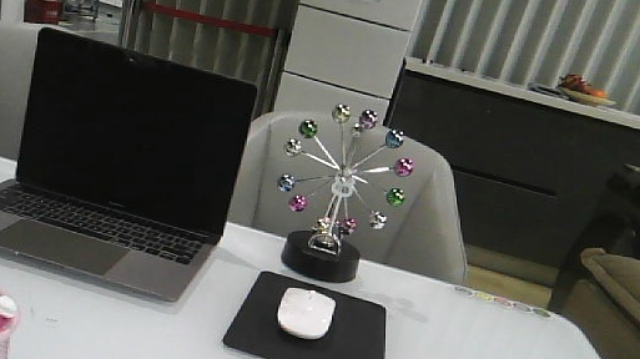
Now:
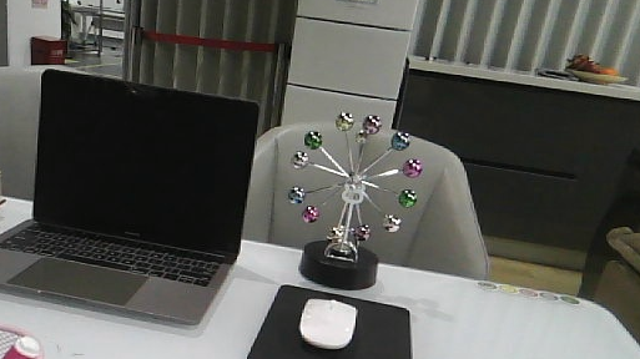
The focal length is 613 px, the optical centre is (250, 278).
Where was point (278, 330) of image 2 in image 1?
[256, 316]
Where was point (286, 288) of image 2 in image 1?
[266, 274]
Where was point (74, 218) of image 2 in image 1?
[58, 183]
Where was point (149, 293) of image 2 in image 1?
[129, 266]
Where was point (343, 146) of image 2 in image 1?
[337, 138]
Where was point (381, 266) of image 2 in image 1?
[362, 261]
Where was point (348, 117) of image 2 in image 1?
[345, 110]
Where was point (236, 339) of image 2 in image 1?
[213, 320]
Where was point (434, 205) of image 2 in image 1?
[420, 206]
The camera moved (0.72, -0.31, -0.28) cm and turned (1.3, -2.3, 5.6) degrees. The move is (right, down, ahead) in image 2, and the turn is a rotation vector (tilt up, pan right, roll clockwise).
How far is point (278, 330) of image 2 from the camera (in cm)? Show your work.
In image 1: (256, 316)
Lens distortion: small
With the camera's turn undone = (256, 316) rotated by (-1.3, 2.3, -5.6) degrees = (285, 328)
Disparity in x = 285 − 278 = 7 px, too small to triangulate
Estimated depth ≈ 66.4 cm
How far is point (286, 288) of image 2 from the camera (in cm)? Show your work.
In image 1: (266, 274)
Lens distortion: small
With the camera's turn undone = (266, 274) rotated by (-1.3, 2.3, -5.6) degrees = (291, 285)
Disparity in x = 291 − 286 = 5 px, too small to triangulate
Estimated depth ≈ 76.8 cm
